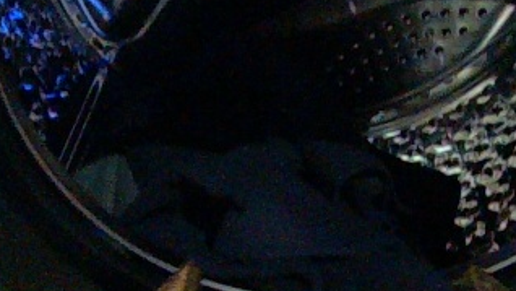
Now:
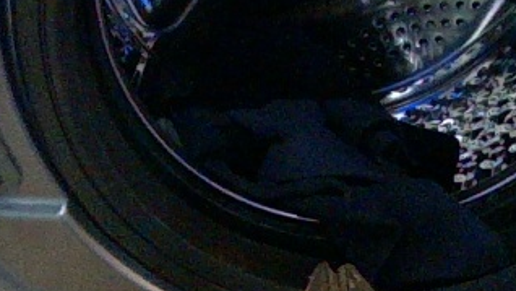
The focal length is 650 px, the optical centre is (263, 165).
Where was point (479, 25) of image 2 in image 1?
[486, 34]
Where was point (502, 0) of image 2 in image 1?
[512, 8]
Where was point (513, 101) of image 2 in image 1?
out of view
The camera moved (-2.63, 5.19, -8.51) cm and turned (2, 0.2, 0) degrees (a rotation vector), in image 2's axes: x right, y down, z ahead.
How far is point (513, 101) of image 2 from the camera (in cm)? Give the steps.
Match in image 1: out of view, so can't triangulate
Depth by eye ≈ 69.6 cm
